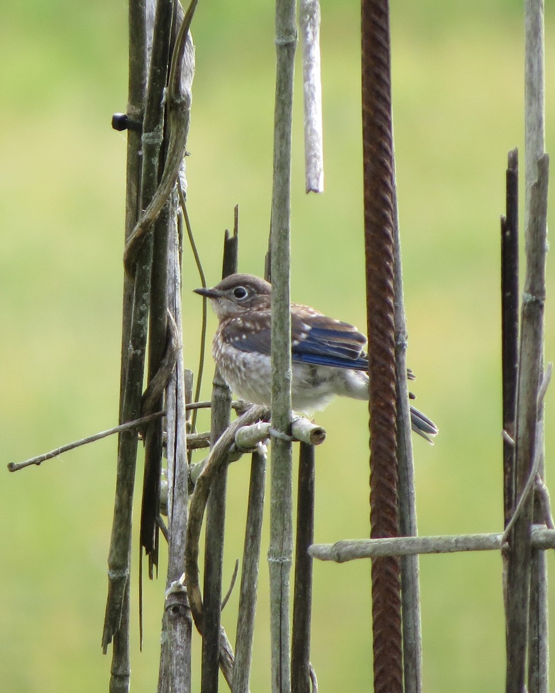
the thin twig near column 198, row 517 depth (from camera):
644 mm
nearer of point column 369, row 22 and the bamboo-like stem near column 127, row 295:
point column 369, row 22
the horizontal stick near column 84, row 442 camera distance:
668 mm
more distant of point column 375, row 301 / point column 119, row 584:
point column 119, row 584
